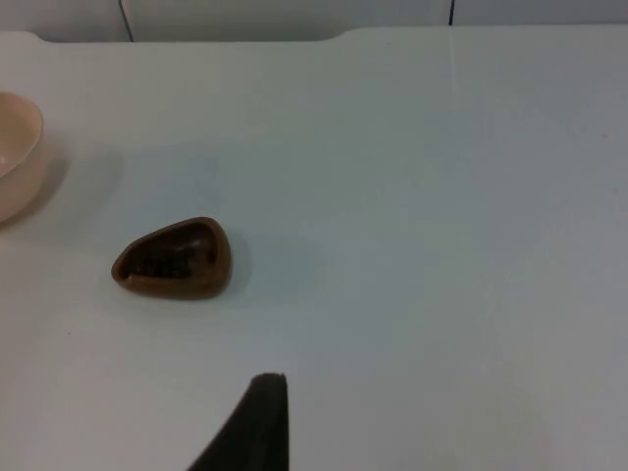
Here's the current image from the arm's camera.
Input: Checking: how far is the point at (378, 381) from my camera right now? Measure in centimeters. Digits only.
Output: 42.5
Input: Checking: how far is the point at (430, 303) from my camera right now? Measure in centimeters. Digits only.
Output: 46.5
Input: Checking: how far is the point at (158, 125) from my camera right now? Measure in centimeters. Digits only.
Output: 63.1
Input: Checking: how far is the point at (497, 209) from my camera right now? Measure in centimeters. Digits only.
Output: 52.6
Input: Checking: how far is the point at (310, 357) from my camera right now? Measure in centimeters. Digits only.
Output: 44.0
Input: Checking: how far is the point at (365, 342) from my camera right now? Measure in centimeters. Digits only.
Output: 44.5
